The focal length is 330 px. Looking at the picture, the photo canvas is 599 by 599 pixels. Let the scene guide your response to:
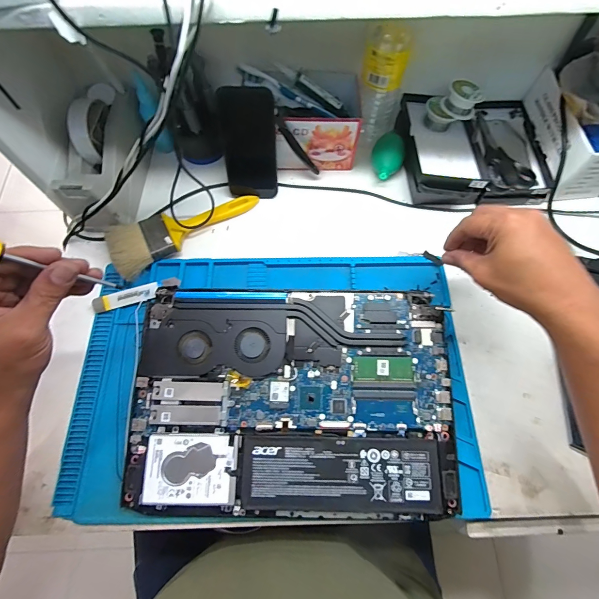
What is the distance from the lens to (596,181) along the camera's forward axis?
1.589ft

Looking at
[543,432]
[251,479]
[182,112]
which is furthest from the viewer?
[182,112]

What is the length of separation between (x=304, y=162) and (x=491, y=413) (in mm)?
424

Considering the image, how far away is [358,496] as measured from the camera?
349 millimetres

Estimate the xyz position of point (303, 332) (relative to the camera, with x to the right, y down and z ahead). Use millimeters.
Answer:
(5, 40, 396)

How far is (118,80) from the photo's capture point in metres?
0.471

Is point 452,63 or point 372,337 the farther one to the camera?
point 452,63

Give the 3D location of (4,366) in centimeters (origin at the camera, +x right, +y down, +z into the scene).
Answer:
(-24.1, 5.4, 27.1)

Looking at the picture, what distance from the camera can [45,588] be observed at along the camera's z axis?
928 millimetres

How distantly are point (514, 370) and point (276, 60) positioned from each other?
523 millimetres

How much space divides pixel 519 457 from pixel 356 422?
0.644 feet

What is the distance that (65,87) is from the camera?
455 mm

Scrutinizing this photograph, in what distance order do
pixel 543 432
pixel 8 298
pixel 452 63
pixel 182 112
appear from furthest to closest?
1. pixel 452 63
2. pixel 182 112
3. pixel 543 432
4. pixel 8 298

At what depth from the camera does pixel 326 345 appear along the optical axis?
0.392 meters

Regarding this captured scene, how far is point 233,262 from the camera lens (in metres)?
0.472

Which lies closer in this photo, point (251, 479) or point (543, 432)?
point (251, 479)

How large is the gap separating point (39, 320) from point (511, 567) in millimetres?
1320

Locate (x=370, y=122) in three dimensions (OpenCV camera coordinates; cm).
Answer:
(11.0, -27.5, 51.7)

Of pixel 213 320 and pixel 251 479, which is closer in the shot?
pixel 251 479

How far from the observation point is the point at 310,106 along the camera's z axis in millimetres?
486

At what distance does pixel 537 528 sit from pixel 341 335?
1.003 ft

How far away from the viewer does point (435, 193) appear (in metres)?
0.472

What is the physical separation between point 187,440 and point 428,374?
282 mm
